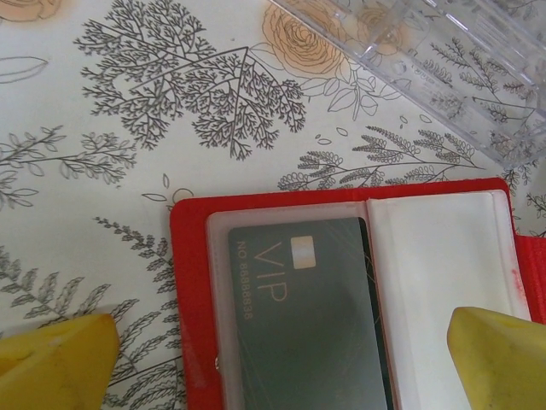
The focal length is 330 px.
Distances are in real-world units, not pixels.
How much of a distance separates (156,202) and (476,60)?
181 millimetres

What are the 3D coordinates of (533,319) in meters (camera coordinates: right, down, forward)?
(0.118, 0.052, 0.150)

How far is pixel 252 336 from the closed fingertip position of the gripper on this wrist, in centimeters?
1.9

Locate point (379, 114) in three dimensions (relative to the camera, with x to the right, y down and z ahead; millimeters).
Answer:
(47, -42, 151)

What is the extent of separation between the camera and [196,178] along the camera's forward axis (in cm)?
11.9

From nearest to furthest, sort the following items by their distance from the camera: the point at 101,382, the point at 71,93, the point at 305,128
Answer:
the point at 101,382, the point at 71,93, the point at 305,128

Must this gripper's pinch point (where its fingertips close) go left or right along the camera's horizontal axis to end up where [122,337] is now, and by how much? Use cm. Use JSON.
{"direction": "left", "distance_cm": 5.0}

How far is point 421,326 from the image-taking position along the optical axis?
131 mm

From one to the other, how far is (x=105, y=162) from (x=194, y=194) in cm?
3.1

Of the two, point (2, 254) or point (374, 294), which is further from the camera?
point (374, 294)

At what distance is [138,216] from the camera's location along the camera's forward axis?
0.362ft

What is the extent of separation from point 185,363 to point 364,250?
0.074m

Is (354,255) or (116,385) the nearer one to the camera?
(116,385)

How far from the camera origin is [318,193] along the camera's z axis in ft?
0.419

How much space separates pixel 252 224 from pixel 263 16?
0.090 m

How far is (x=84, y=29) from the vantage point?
0.116 meters

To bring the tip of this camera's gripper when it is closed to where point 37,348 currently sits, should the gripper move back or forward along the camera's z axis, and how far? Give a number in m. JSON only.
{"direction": "back", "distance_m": 0.022}

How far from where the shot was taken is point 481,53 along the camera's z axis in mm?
181

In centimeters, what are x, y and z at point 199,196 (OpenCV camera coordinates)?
(-2.7, -0.3, 11.8)

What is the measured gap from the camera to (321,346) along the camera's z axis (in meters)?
0.114

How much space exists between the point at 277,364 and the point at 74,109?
4.24 inches

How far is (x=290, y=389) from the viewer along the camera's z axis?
10.8cm

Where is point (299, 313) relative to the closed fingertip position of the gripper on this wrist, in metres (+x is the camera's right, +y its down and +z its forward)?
(0.006, 0.002, 0.020)

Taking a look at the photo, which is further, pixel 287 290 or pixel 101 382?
pixel 287 290

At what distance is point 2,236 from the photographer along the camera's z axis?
0.097 meters

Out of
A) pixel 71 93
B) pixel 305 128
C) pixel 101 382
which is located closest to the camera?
pixel 101 382

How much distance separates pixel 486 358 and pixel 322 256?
0.057 metres
